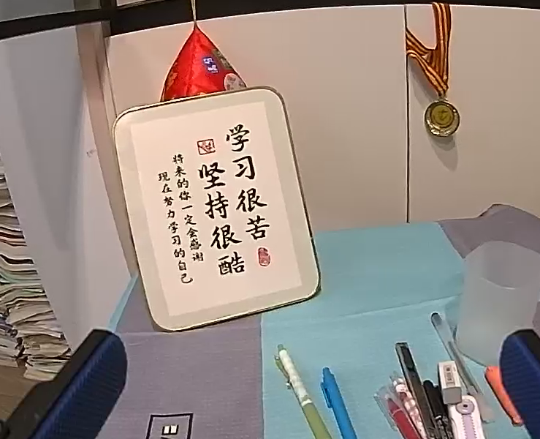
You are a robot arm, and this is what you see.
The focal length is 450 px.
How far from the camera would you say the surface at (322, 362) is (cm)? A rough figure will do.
Depth: 40cm.

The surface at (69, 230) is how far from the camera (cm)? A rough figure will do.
It's roughly 81cm from the lens.

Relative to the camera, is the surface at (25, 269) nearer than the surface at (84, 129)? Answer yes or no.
no

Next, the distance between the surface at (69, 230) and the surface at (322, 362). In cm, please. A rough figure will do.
Roughly 60cm in a straight line.

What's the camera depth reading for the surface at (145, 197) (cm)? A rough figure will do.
Roughly 46cm from the viewpoint.

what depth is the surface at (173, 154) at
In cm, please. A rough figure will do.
47cm or so.

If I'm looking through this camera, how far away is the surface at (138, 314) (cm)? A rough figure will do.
Estimated at 49cm.

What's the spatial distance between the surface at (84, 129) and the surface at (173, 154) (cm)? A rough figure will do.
It comes to 34cm.

